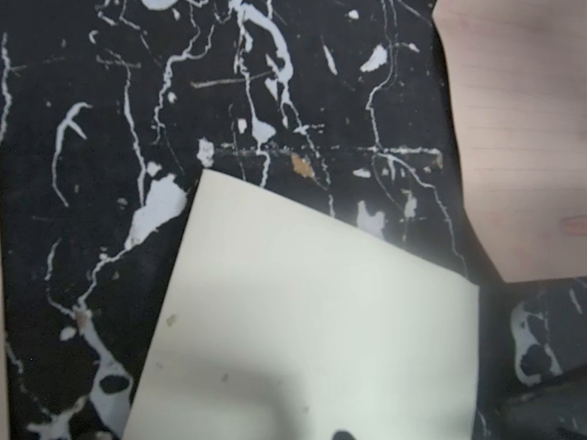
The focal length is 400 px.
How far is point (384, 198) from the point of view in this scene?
0.147 meters

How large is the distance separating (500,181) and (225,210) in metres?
0.118

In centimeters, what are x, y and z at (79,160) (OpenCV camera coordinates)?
(-5.7, -1.5, 9.8)

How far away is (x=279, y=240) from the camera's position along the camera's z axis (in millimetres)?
124

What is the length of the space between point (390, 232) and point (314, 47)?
6.6 centimetres

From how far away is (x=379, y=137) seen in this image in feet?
0.495

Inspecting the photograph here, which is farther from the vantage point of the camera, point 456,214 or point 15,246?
point 456,214

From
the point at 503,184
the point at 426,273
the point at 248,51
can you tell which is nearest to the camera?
the point at 248,51

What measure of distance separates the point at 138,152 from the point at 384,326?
9.4cm

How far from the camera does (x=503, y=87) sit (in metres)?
0.186

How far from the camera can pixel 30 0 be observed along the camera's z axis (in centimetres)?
9.8

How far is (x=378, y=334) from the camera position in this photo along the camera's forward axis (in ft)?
0.445

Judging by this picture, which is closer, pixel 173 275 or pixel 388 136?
pixel 173 275

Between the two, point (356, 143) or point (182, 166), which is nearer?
point (182, 166)

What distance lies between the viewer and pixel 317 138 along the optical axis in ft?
0.451

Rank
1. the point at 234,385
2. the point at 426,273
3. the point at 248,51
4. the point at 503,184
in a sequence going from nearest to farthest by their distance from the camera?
the point at 234,385 → the point at 248,51 → the point at 426,273 → the point at 503,184

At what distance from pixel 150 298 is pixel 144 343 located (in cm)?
1.1

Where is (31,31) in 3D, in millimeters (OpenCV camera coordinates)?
(-70, -48, 97)

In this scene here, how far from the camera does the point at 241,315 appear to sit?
0.113m

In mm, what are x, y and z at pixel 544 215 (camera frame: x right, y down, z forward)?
(100, -1, 187)

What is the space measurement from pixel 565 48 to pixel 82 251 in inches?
9.00

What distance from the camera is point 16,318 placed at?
0.279 ft

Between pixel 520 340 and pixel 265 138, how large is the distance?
0.400ft
